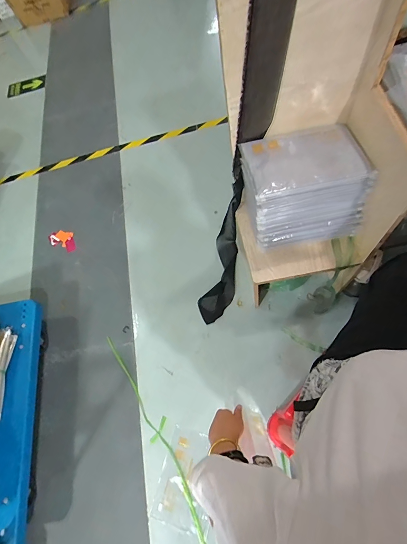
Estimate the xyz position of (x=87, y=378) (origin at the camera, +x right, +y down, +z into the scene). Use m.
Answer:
(-0.473, 0.434, 1.219)

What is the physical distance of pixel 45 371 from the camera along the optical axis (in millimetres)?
1254

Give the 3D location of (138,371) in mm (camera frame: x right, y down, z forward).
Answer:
(-261, 396, 1200)

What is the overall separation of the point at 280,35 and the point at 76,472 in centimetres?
144.4

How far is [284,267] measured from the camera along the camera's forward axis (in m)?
0.928

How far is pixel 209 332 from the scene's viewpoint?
119.4 cm

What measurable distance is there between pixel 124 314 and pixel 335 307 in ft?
2.845

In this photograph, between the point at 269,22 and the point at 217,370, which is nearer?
the point at 269,22

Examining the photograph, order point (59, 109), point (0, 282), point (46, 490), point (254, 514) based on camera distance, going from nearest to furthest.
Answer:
point (254, 514) < point (46, 490) < point (0, 282) < point (59, 109)

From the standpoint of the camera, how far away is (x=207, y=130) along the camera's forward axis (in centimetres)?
148.7

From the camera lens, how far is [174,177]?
1.723 m

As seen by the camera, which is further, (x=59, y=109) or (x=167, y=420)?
(x=59, y=109)

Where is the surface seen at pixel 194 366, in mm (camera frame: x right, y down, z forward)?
(-34, 368, 1166)

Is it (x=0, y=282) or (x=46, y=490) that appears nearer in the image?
(x=46, y=490)

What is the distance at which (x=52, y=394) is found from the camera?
1217 millimetres

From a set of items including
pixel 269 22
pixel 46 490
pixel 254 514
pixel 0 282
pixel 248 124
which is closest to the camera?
pixel 254 514

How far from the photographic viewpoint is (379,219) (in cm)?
74.8

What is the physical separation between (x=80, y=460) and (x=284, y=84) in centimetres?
137.7

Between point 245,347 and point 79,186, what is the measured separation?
1187 mm

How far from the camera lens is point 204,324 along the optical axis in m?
1.210

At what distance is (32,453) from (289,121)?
1400mm

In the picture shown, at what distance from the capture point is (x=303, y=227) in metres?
0.848

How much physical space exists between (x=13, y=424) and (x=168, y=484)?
0.581 meters
